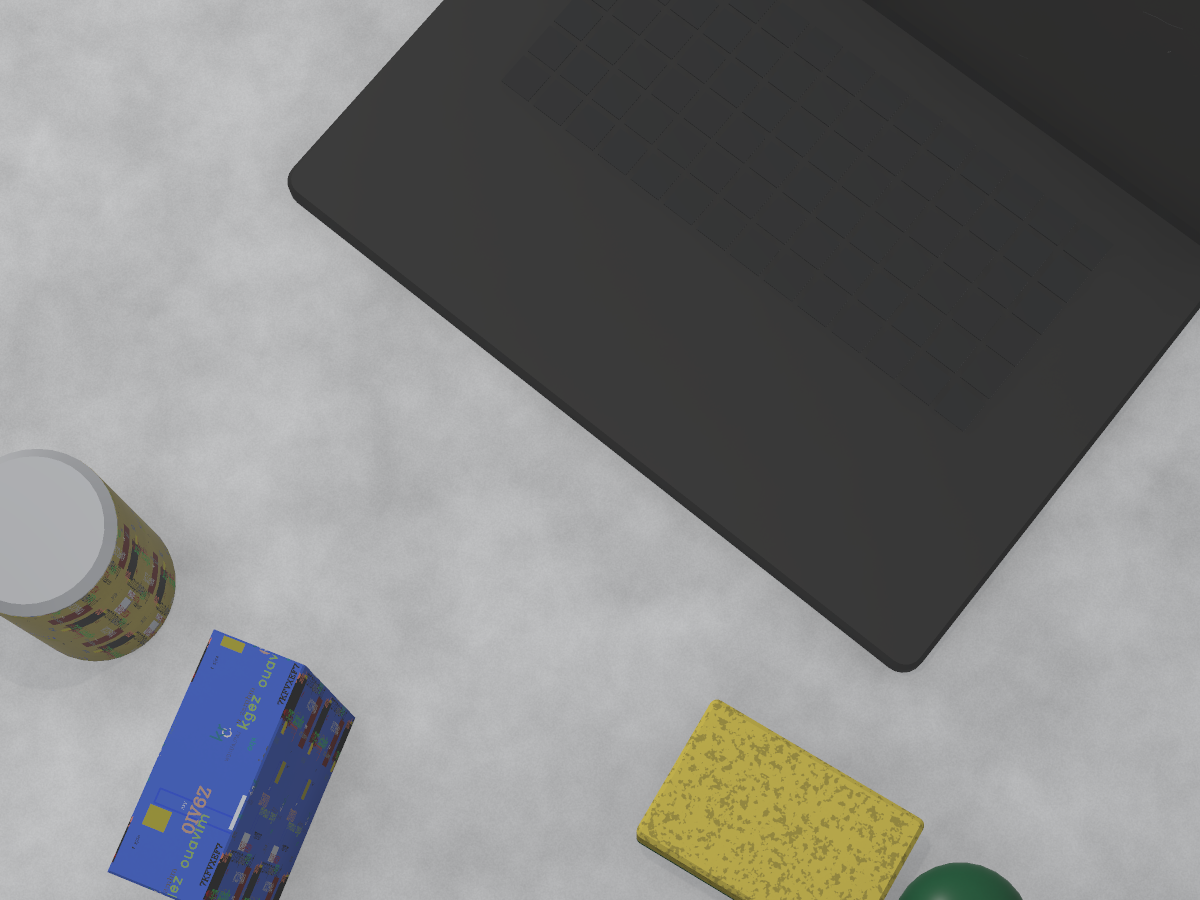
What's the camera depth reading for the sponge seen at (774, 818), in inches? Number only. 35.3
Which sits in front relative to the camera, the can seen at (78, 559) or the laptop seen at (802, 254)? can
Depth to the box seen at (235, 778), please. I need it in inches. Number only. 31.0
Find how much deeper the spot at pixel (1127, 173) is than the spot at pixel (7, 607) in this image. I need it in inches. Number only. 5.5
